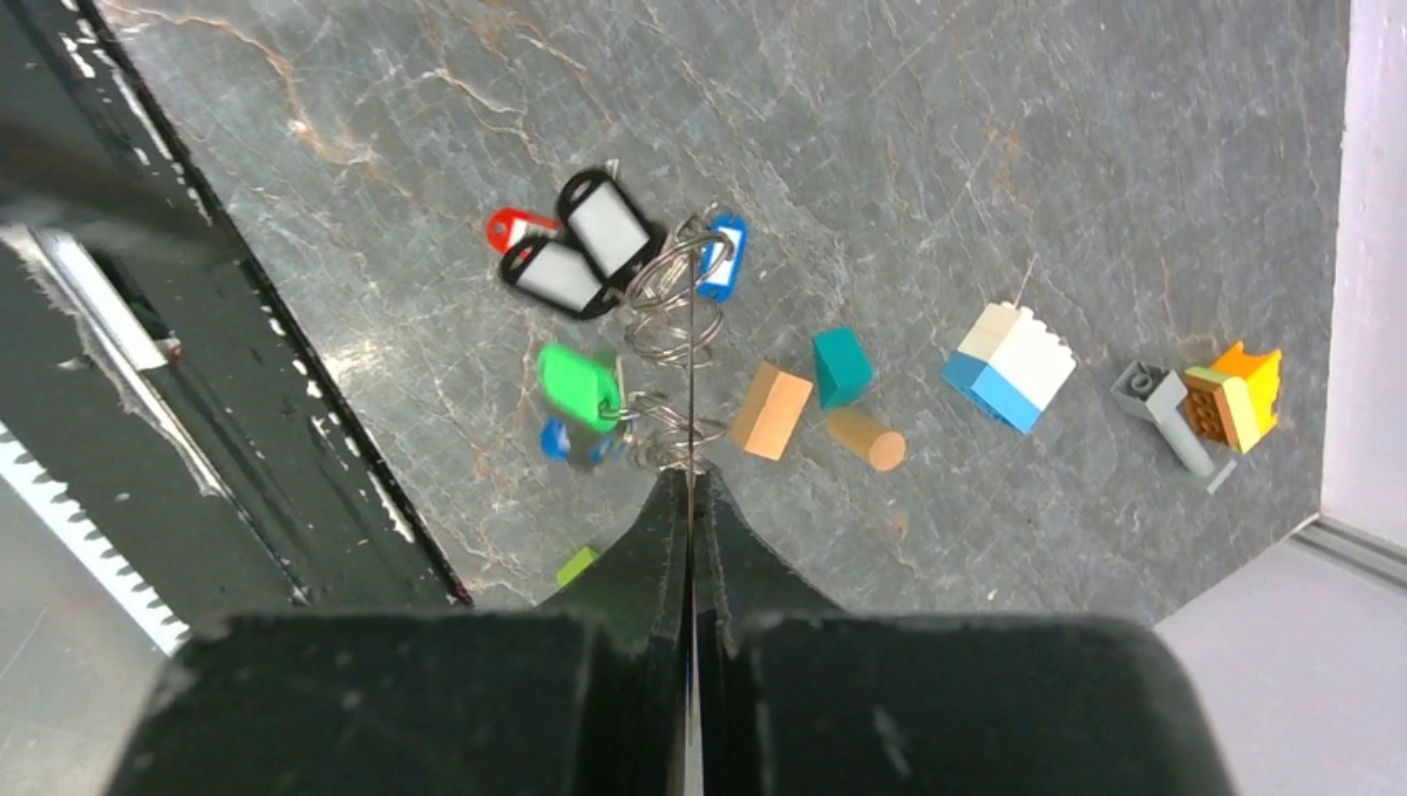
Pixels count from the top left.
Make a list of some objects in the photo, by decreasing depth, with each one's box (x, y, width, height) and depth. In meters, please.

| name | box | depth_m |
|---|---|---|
| yellow toy brick | [1211, 342, 72, 94] | 0.538 |
| yellow toy brick | [1185, 366, 78, 87] | 0.537 |
| gray toy brick | [1110, 360, 126, 134] | 0.511 |
| white and blue toy brick | [942, 302, 133, 131] | 0.446 |
| teal block | [813, 327, 60, 83] | 0.422 |
| wooden cylinder | [826, 408, 80, 63] | 0.407 |
| orange wooden block | [730, 362, 83, 99] | 0.402 |
| white and blue toy brick | [697, 214, 51, 89] | 0.388 |
| lime green block | [538, 343, 83, 90] | 0.377 |

